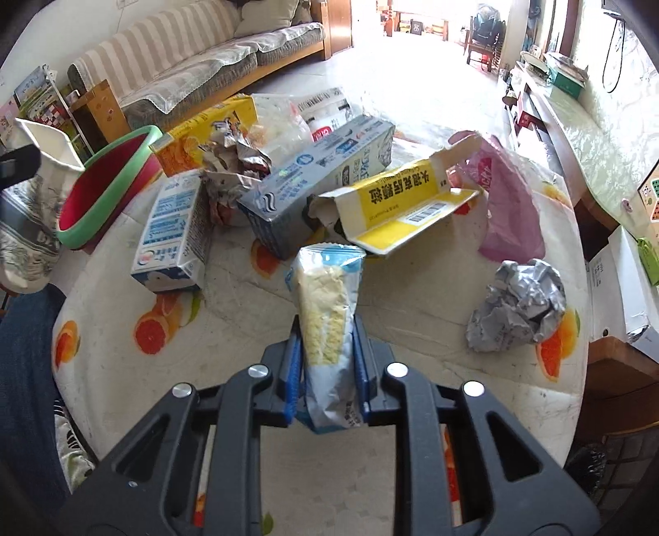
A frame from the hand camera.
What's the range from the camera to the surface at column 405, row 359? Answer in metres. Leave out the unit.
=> 0.147
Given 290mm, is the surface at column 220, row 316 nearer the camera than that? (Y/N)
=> Y
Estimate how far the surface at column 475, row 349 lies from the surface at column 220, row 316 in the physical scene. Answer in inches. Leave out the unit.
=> 7.1
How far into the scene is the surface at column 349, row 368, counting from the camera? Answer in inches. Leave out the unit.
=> 3.5
